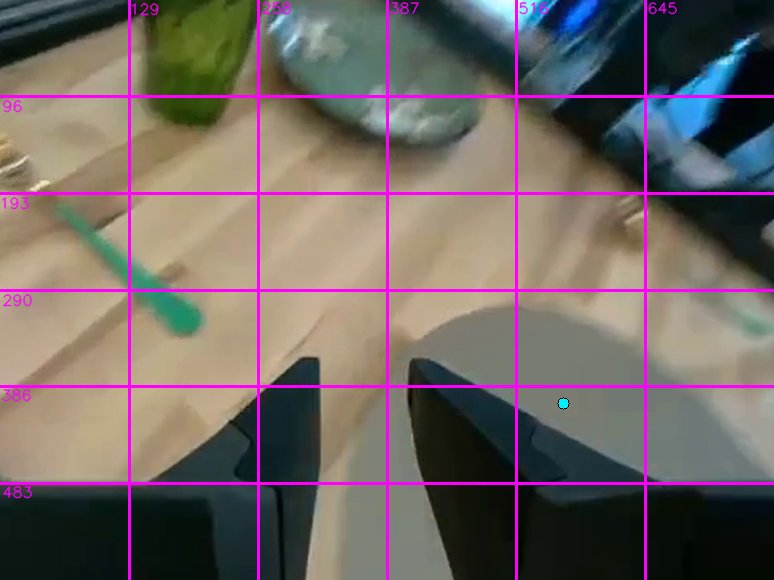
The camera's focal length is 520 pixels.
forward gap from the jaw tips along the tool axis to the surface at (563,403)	23.6 cm
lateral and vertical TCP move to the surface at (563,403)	right: 16.4 cm, down: 15.0 cm
